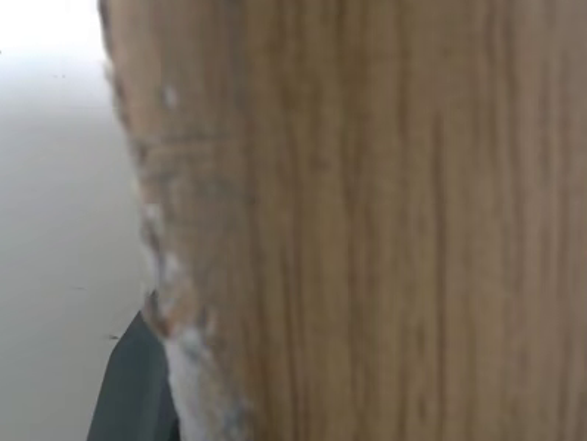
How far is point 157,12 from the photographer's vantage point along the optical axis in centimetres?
4.2

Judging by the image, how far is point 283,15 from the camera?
0.043 meters

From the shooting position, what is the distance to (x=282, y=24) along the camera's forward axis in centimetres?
4.3

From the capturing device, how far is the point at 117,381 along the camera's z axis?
0.216 ft

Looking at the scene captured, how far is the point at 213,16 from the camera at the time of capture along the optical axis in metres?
0.043

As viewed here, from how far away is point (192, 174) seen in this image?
47 millimetres

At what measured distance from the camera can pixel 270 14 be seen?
0.043 m

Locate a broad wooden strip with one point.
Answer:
(369,182)

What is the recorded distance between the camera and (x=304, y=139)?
4.6 centimetres
